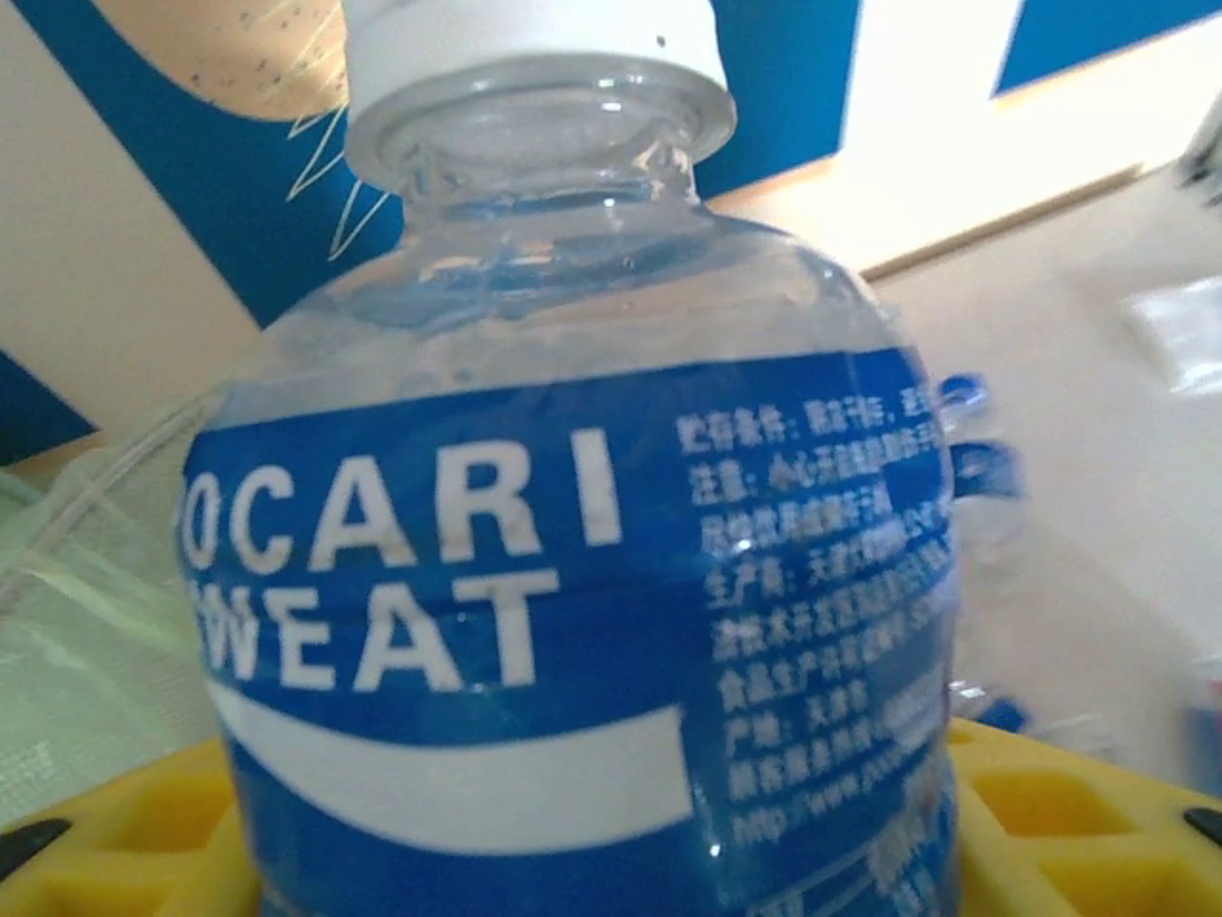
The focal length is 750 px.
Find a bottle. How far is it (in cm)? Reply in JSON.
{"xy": [566, 549], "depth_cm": 4.8}
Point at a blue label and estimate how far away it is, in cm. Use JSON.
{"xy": [587, 648], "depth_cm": 4.7}
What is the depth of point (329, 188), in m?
0.417
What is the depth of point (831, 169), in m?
0.545
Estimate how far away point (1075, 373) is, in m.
0.561
